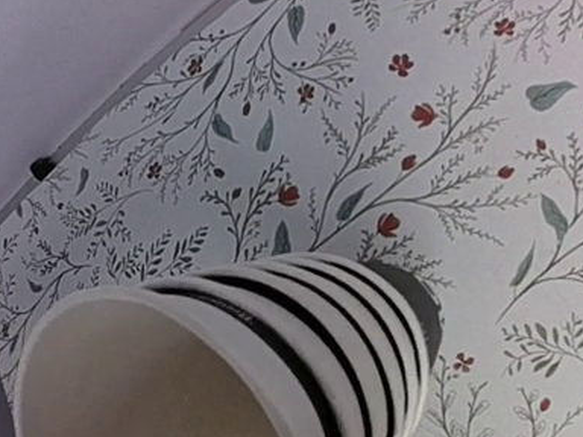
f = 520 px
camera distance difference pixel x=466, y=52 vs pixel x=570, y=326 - 5.0 cm
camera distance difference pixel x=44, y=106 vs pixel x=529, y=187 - 16.3 cm
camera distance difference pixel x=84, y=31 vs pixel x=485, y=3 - 8.6 cm
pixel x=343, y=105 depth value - 34.5 cm
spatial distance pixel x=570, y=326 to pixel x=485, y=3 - 21.3 cm
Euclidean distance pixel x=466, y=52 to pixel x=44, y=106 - 37.3 cm
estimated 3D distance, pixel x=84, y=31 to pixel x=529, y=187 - 36.2 cm
